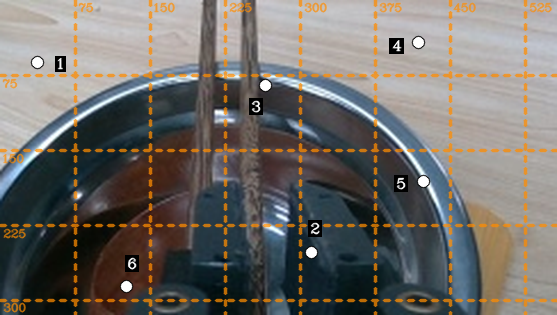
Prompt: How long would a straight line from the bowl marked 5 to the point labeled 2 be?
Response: 0.060 m

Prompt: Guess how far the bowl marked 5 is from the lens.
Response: 0.135 m

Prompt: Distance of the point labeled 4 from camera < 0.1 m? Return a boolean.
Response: false

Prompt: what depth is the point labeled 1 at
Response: 0.254 m

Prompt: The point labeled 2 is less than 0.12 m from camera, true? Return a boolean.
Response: true

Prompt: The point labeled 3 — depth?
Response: 0.163 m

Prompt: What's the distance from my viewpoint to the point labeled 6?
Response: 0.134 m

